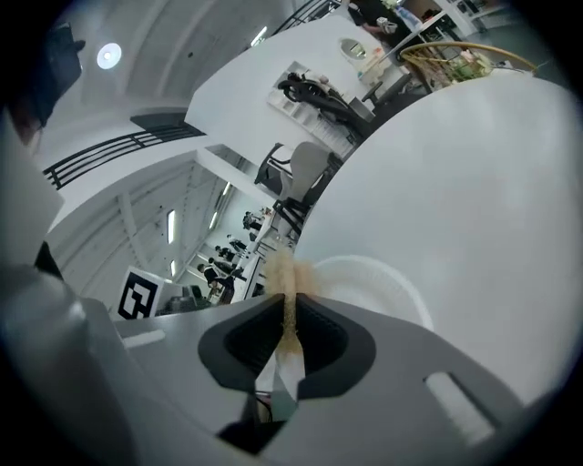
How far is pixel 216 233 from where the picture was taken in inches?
225.32

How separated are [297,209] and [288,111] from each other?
2450 mm

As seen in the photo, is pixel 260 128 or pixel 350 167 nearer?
pixel 350 167

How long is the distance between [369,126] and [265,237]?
2.103 m

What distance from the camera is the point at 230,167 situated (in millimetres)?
2431

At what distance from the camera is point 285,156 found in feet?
6.129

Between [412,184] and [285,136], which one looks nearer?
[412,184]

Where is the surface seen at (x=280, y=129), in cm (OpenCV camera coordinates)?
(-22.6, -208.1, 258.3)

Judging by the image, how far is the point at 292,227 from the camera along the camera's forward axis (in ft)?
3.969

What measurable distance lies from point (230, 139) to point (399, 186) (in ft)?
12.247

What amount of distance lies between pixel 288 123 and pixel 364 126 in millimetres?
2450

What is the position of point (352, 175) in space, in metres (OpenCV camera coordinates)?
(0.128, -0.109, 0.265)

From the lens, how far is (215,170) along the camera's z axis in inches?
94.93

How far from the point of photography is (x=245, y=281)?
1.317 metres

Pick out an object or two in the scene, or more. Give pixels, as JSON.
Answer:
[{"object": "plate", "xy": [377, 285]}, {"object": "scrubber", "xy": [285, 275]}, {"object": "wire basket", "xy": [456, 55]}]

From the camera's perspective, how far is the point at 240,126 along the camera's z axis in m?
2.637

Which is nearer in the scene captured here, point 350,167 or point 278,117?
point 350,167

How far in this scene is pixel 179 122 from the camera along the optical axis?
2680mm
